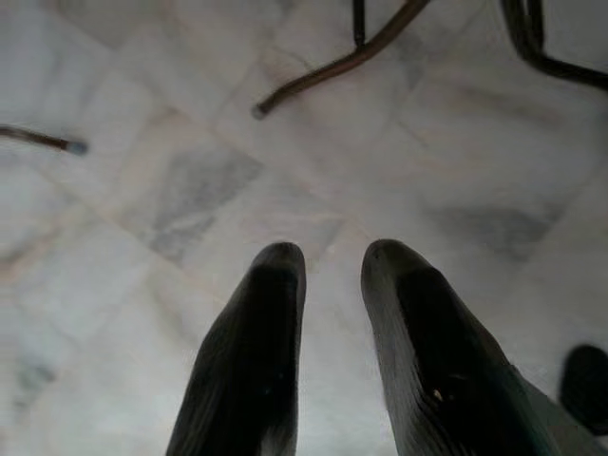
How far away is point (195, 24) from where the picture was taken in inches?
31.45

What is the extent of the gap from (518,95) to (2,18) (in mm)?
1125

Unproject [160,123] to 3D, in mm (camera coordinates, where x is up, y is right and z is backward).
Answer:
(213, -299, -780)

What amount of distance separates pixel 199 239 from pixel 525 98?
0.69 metres

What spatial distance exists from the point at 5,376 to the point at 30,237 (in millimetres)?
280

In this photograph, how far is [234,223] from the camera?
2.278 feet

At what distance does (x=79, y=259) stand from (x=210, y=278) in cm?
29.9

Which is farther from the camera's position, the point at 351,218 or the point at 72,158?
the point at 72,158

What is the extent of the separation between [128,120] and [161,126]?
0.08m

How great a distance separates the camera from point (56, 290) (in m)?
0.77

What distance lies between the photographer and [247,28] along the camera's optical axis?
0.78m

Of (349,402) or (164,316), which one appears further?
(164,316)

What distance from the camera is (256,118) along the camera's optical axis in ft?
2.43

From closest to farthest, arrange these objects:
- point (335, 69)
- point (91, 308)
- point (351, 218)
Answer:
point (335, 69), point (351, 218), point (91, 308)

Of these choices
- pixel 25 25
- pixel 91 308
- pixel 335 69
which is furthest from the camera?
pixel 25 25

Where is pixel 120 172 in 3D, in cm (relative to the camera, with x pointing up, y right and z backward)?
(11.5, -38.0, -77.8)

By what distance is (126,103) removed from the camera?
0.80m

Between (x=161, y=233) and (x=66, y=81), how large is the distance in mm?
417

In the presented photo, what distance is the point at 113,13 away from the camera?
0.82 metres

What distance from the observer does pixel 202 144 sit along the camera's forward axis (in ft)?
2.46

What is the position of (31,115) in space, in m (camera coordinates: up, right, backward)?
(0.245, -0.595, -0.825)

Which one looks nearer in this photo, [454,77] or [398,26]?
[398,26]

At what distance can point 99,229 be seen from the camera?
76.8 centimetres
